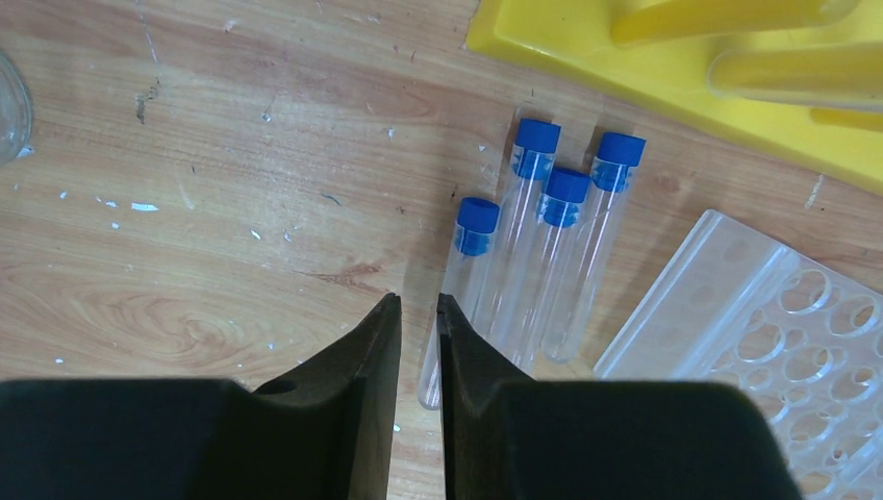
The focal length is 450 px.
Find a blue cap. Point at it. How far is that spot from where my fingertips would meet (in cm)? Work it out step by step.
Where the fingertips would meet: pixel (419, 306), depth ≈ 14.9 cm
Blue cap: pixel (537, 134), depth ≈ 13.2 cm
Ahead = object depth − fingertip depth = 13.2 − 14.9 = -1.7 cm
Right of the fingertips ≈ 3.6 cm
Down from the fingertips ≈ -5.3 cm
Distance = √(ahead² + right² + down²) = √((-1.7)² + 3.6² + (-5.3)²) = 6.6 cm
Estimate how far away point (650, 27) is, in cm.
10.0
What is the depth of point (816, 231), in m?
0.155
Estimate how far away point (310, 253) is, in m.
0.157
